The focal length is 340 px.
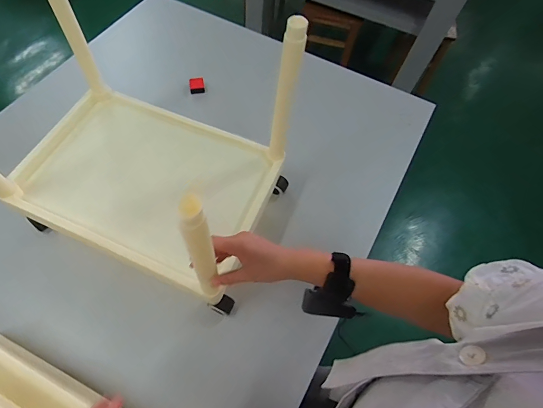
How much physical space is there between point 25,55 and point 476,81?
2.86 m

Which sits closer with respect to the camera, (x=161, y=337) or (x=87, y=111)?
(x=161, y=337)

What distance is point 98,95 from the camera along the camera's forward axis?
0.72 m

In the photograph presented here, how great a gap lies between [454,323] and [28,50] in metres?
2.59

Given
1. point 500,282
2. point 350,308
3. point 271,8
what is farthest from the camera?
point 271,8

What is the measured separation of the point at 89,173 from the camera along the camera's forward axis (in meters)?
0.66

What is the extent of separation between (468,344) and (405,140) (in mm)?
829

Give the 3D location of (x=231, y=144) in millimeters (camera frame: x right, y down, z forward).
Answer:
(-89, -132, 733)

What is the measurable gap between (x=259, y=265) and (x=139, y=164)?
14.98 inches

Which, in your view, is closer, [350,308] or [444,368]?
[444,368]

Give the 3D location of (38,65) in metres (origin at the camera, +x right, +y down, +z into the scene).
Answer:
(-1.417, -0.841, 1.923)

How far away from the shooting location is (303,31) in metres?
0.45

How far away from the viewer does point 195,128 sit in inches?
28.44

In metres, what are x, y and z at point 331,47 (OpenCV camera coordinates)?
(0.319, -0.851, 1.865)

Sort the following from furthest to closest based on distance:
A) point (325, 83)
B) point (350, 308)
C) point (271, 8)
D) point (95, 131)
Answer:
point (271, 8), point (325, 83), point (95, 131), point (350, 308)

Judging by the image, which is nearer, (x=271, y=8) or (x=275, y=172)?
(x=275, y=172)

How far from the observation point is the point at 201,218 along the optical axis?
12.28 inches

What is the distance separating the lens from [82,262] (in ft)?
2.23

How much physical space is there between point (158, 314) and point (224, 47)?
35.01 inches

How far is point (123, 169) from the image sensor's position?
2.199ft

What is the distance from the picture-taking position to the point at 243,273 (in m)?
0.45

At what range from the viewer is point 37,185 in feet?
2.04

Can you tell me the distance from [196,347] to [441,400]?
0.50 m
